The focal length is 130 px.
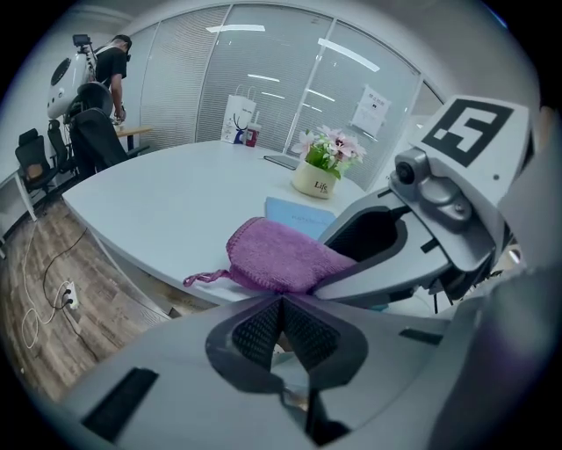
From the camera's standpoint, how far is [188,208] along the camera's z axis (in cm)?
17.3

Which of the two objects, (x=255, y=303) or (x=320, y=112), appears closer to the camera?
(x=255, y=303)

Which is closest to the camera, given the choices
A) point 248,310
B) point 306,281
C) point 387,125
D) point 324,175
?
point 248,310

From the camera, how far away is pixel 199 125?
1184 mm

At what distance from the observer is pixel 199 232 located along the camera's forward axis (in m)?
0.149

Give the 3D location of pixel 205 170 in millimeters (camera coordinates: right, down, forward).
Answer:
(-195, -145, 296)

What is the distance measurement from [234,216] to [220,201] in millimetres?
46

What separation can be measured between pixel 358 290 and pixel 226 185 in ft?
0.932

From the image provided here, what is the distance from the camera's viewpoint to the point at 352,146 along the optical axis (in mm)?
264

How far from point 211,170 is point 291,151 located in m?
1.228

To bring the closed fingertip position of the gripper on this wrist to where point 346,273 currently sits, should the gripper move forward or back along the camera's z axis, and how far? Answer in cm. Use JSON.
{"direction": "back", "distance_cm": 2.2}

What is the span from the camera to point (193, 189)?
0.705ft

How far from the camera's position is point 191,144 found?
0.477 metres

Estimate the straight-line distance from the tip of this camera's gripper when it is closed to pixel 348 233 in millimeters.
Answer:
74

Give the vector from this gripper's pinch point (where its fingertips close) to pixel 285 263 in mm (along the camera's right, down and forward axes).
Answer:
(-5, -26, -13)

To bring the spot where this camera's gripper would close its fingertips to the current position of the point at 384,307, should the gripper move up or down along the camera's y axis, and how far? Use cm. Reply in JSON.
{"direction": "down", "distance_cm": 5.3}

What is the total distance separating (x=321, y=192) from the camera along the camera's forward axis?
35.8 centimetres

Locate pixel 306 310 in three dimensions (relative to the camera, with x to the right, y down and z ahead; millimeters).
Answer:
(15, 53, 74)

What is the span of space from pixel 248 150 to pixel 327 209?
1.832 ft

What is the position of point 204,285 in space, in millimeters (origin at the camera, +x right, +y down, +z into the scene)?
(-70, 53, 105)

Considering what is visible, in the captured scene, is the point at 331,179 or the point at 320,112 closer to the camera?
the point at 331,179

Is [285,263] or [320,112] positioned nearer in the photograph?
[285,263]

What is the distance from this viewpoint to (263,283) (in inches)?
3.55

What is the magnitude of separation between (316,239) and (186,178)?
0.932 ft

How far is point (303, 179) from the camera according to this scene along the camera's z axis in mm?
342

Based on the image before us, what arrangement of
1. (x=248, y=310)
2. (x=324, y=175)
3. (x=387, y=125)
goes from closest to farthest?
(x=248, y=310) → (x=324, y=175) → (x=387, y=125)

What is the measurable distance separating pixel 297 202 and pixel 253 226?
0.679ft
